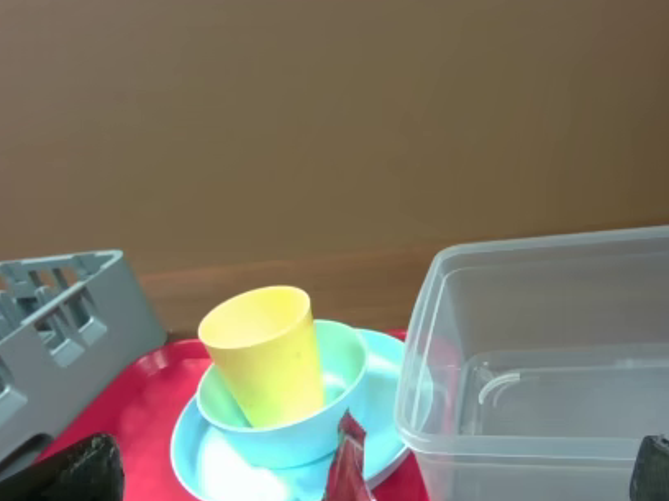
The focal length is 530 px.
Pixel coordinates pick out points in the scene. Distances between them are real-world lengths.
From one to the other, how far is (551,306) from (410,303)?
0.567 ft

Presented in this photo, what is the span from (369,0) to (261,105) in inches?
6.36

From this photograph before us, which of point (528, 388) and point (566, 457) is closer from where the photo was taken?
point (566, 457)

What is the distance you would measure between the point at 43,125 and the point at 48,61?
0.08 metres

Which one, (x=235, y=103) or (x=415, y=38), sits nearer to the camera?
(x=415, y=38)

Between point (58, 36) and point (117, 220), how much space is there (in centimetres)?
22.3

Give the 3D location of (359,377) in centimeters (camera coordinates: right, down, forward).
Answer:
(1.6, 7.9, 33.0)

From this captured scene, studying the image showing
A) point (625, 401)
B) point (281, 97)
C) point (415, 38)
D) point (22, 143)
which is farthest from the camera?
point (22, 143)

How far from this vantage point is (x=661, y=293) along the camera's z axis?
328mm

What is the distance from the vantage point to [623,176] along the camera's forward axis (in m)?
0.54

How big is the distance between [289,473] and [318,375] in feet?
0.21

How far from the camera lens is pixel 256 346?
12.58 inches

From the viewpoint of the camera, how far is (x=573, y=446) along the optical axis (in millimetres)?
187

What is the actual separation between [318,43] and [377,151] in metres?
0.13

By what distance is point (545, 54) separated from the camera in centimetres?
51.1

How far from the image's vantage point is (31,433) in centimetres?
39.7

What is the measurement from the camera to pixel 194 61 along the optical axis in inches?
23.61

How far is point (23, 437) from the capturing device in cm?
39.2

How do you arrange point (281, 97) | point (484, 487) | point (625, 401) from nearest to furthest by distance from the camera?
1. point (484, 487)
2. point (625, 401)
3. point (281, 97)

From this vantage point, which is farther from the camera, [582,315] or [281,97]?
[281,97]

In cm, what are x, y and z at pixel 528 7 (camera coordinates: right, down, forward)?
(18.5, -23.2, 49.7)

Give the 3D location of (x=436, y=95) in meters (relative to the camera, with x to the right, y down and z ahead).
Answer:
(0.108, -0.162, 0.553)

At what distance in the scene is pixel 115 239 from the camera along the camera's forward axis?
734mm
